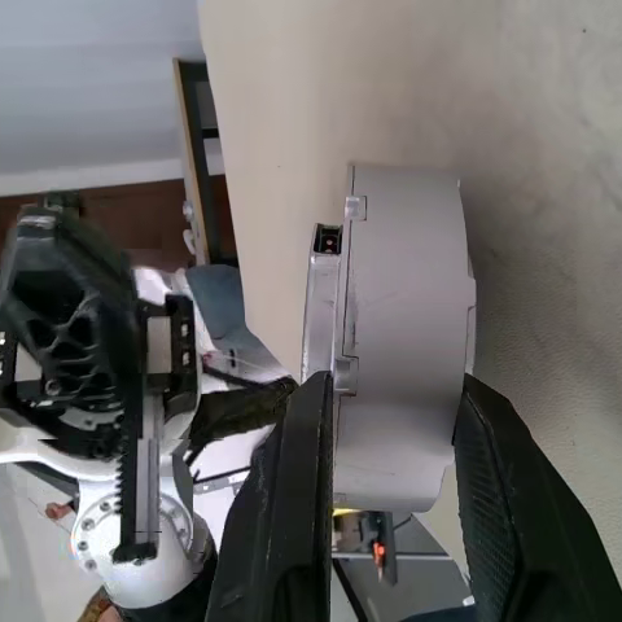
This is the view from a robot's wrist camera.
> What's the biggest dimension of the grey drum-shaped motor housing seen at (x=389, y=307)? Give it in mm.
70 mm.
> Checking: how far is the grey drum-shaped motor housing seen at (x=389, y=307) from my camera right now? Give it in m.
Close to 0.090 m.
